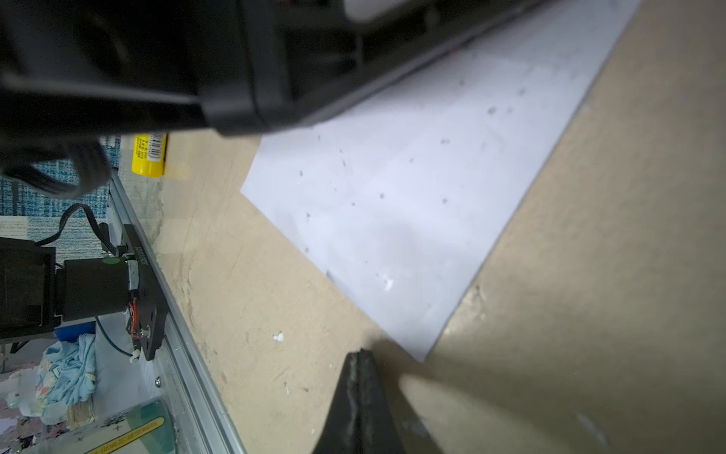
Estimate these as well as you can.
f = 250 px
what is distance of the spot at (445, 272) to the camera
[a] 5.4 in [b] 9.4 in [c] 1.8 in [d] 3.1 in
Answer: d
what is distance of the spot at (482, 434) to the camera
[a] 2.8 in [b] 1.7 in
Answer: a
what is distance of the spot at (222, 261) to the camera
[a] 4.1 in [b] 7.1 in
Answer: b
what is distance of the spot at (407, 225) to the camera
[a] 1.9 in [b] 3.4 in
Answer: b
